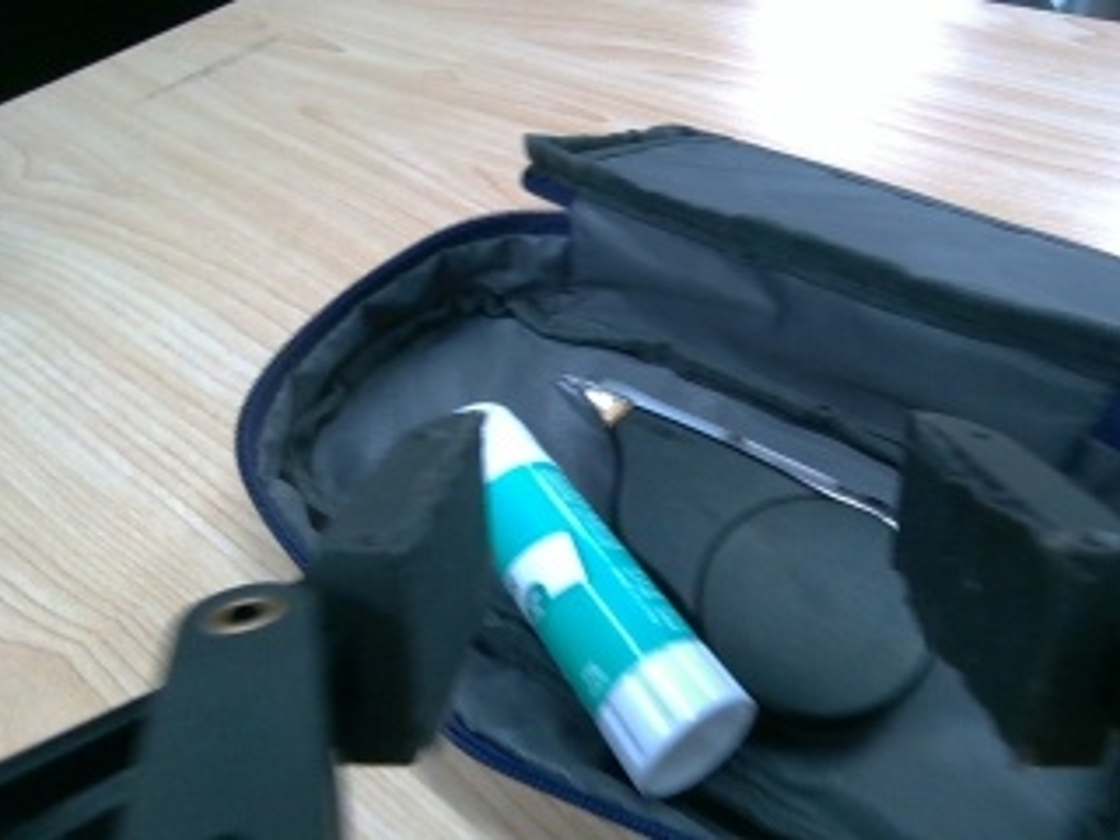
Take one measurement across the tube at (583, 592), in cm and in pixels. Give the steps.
True size ≈ 2.4 cm
Edges: (535, 629), (630, 557)
Apparent size = sqrt((630 - 535)^2 + (629 - 557)^2) = 119 px
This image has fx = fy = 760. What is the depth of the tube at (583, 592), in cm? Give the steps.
Depth = focal length * true size / apparent size = 760 * 2.4 / 119 = 15.3 cm
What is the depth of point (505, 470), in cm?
17.5
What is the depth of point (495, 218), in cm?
22.6
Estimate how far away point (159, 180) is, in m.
0.337
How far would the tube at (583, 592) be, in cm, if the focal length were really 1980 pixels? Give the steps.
Depth = focal length * true size / apparent size = 1980 * 2.4 / 119 = 39.9 cm
